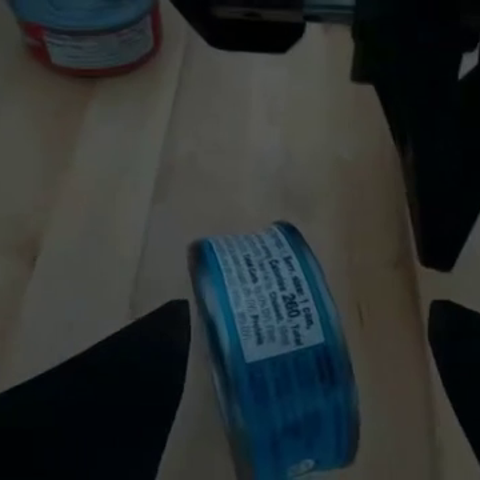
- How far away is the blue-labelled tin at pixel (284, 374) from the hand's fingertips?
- 0.6 in
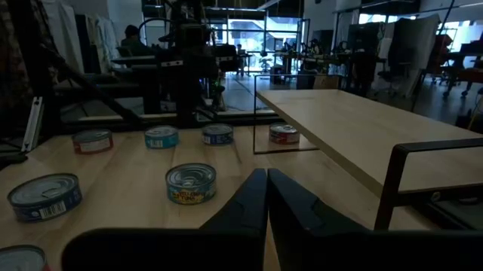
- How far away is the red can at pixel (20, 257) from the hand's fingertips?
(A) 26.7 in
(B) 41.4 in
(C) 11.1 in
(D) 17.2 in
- (C)
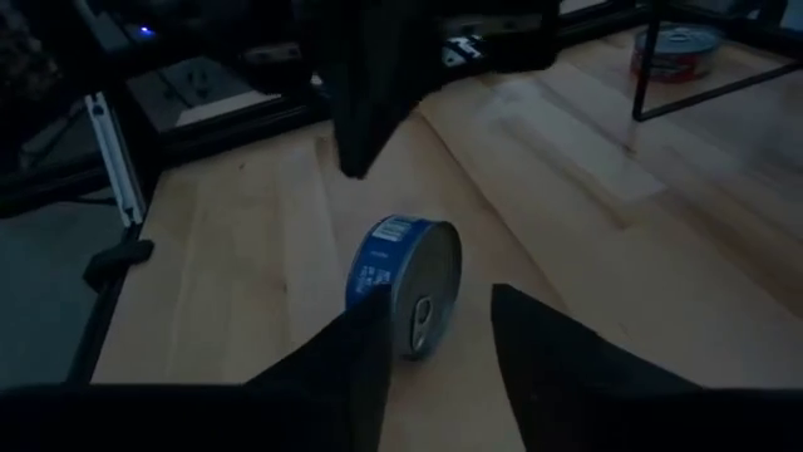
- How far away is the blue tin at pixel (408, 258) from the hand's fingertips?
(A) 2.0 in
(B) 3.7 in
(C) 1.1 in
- (B)
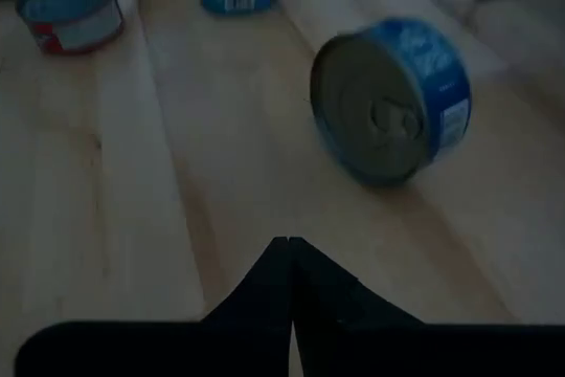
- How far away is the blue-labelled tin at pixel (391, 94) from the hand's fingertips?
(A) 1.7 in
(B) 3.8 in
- (B)
